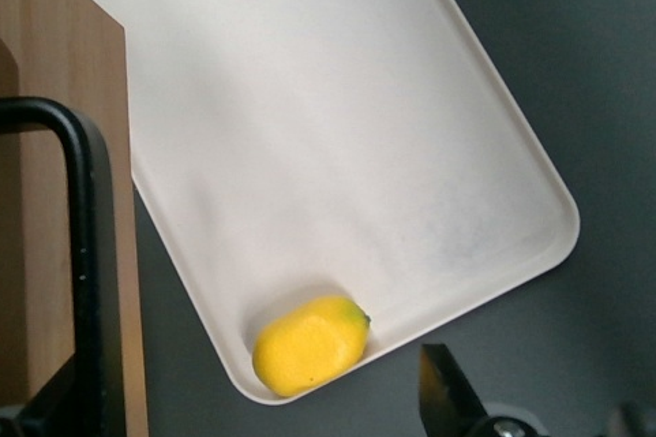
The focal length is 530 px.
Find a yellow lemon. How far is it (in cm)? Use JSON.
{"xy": [310, 347], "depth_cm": 33.5}
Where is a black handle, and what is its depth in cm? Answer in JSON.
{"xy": [90, 295], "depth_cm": 12.5}
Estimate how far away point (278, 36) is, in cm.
39.8
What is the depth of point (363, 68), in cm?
38.8
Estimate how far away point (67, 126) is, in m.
0.137
